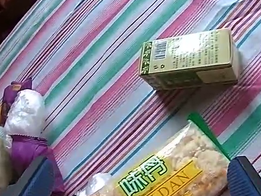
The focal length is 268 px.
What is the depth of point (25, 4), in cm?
48.3
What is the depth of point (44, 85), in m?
0.312
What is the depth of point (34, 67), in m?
0.341
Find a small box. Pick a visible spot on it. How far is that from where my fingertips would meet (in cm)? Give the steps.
Where the fingertips would meet: pixel (142, 158), depth ≈ 12.9 cm
Small box: pixel (189, 59), depth ≈ 18.5 cm
Forward = object depth - fingertip depth = 18.5 - 12.9 = 5.6 cm
Right of the fingertips ≈ 3.4 cm
Down from the fingertips ≈ -5.4 cm
Total distance = √(forward² + right² + down²) = √(5.6² + 3.4² + (-5.4)²) = 8.5 cm
